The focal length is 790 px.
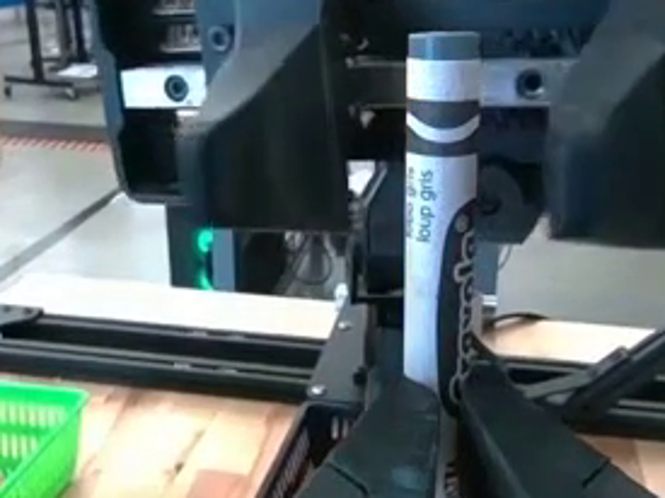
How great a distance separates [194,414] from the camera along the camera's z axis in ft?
1.94

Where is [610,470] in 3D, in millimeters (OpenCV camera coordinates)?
(26, 21, 72)

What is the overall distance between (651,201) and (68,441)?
462 mm

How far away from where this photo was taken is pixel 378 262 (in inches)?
20.71

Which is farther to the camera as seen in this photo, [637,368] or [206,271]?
[206,271]

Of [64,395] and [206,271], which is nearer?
[64,395]

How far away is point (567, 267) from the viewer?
2.98 m

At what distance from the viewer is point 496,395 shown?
0.300ft

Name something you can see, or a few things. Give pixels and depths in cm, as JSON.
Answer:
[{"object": "grey crayon", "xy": [436, 291], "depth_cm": 9.4}]

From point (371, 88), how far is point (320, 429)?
37.2cm

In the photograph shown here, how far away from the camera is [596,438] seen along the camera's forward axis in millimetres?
557

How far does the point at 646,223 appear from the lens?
10.7 centimetres

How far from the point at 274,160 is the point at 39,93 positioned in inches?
245.52

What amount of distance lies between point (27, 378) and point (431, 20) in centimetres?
56.9

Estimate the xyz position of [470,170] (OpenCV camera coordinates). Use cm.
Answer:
(1.6, -0.9, 9.0)

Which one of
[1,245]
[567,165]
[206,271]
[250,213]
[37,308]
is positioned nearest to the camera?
[567,165]

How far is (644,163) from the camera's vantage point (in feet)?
0.34

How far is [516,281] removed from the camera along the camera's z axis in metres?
2.84
